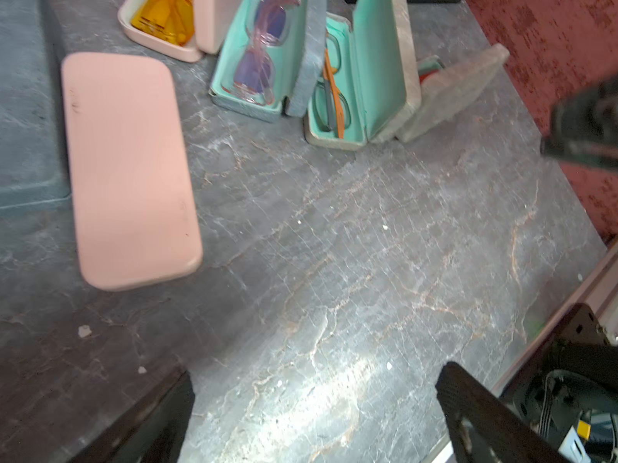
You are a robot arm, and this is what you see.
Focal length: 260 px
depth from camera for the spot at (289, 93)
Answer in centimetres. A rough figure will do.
Roughly 25 centimetres.
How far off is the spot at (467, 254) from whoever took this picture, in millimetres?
Its depth is about 306 millimetres.
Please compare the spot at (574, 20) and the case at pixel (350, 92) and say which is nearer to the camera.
Pretty sure it's the case at pixel (350, 92).
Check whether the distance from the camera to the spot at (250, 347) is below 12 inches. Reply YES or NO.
YES
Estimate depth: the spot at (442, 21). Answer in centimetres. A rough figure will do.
I'd estimate 42 centimetres.
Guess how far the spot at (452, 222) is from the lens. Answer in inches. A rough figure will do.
Maybe 12 inches.
